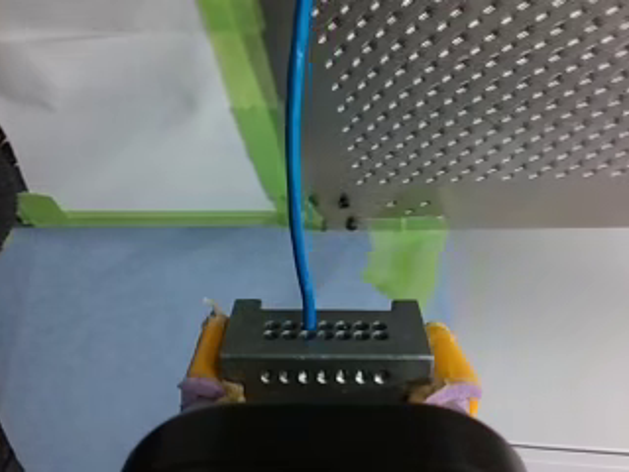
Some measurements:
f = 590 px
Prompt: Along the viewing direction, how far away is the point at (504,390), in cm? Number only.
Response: 80.3

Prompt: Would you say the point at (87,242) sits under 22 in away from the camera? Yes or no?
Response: No.

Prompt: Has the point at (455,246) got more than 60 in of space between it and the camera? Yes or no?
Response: No.

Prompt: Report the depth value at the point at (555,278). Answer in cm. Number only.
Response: 64.3

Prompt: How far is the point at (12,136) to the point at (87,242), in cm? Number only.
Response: 17.4

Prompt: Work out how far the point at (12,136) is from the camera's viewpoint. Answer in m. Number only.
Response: 0.585

